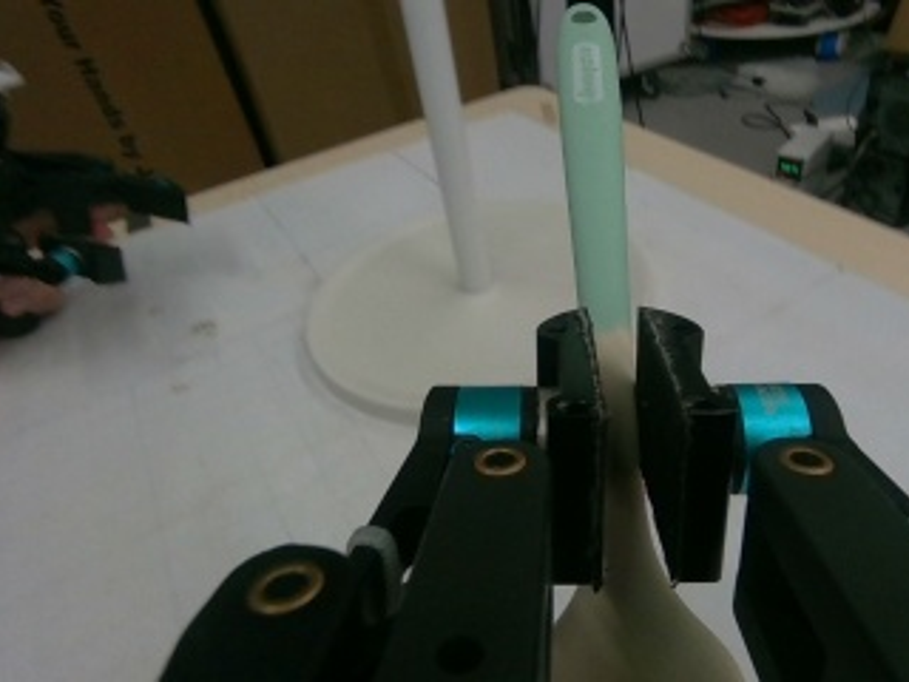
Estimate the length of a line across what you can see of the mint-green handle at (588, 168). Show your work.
Real span ≈ 1.1 cm
Opposite edges: (565, 170), (622, 167)
Span in pixels = √((622 − 565)² + (170 − 167)²) = 57 px
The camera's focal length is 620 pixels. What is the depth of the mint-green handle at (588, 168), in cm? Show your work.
Distance = focal length × real span / span in pixels = 620 × 1.1 / 57 = 12.0 cm
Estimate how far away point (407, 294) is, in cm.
37.7
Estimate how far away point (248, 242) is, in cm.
47.4
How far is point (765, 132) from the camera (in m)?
2.07
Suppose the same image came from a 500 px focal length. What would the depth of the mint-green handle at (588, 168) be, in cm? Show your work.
Distance = focal length × real span / span in pixels = 500 × 1.1 / 57 = 9.6 cm
